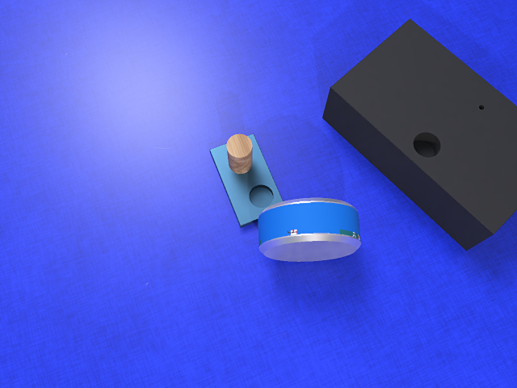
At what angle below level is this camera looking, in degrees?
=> 71
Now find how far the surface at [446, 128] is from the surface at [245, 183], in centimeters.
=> 18.6
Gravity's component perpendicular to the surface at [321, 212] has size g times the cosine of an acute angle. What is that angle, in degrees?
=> 8
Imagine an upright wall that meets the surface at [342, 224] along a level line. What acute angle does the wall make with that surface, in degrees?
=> 57
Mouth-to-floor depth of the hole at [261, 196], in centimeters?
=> 0.7
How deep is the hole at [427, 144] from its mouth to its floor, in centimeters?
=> 1.8
